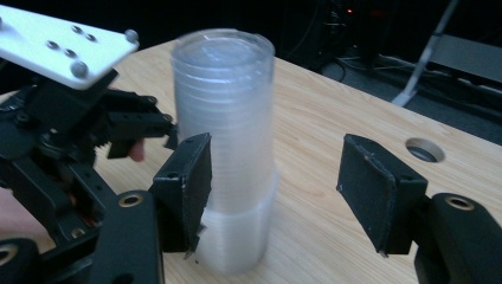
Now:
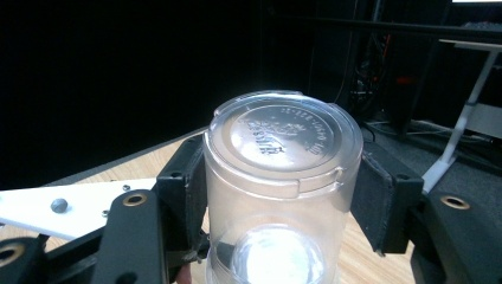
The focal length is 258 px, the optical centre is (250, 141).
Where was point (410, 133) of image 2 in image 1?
[377, 68]
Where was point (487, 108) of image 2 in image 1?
[451, 39]
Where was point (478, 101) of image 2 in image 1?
[444, 32]
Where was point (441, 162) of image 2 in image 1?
[403, 95]
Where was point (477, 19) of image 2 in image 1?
out of view
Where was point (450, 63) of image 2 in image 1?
out of view
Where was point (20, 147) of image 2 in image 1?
out of view
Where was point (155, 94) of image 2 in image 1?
[110, 14]
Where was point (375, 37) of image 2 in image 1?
out of view
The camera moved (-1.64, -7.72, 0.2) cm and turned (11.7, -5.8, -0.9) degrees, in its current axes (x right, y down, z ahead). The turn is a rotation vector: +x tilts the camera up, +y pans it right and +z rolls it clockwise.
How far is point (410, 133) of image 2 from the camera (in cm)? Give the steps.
Same point in image 1: (377, 68)
Lens distortion: small
Without the rotation = (377, 68) rotated by (-11.7, 5.8, 0.9) degrees = (407, 122)
Parallax in y = 122 − 133 = -11 px
Pixels from centre = 122 − 141 = -19 px
Depth = (focal length × move down − pixels from centre × move ahead) ÷ parallax = (258 × (-7.72) − (-19) × 0.2) ÷ (-11) = (-1991.76 − (-3.8)) ÷ (-11) = -1987.96 ÷ (-11) = 180.7 cm
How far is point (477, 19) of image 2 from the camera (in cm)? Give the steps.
Same point in image 1: out of view, so can't triangulate
Estimated depth ≈ 123.8 cm
